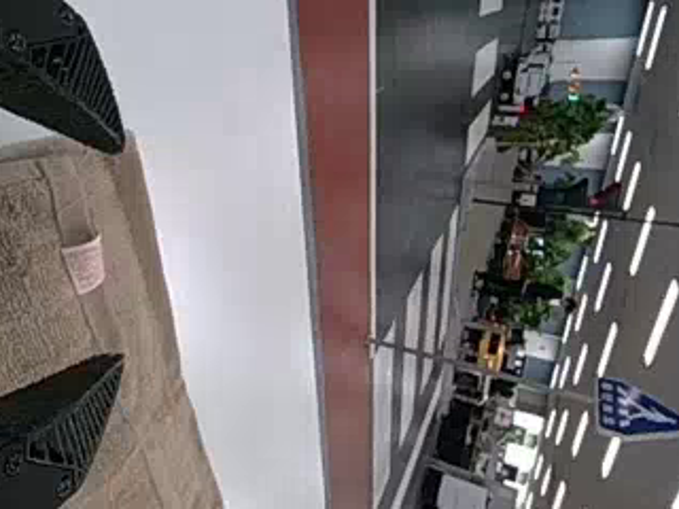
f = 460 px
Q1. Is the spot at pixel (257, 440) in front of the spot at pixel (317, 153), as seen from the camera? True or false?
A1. true

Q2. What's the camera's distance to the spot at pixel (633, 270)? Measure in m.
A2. From the lens, the spot at pixel (633, 270) is about 8.06m away.

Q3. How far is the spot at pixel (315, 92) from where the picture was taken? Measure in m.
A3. The spot at pixel (315, 92) sits 2.16m from the camera.

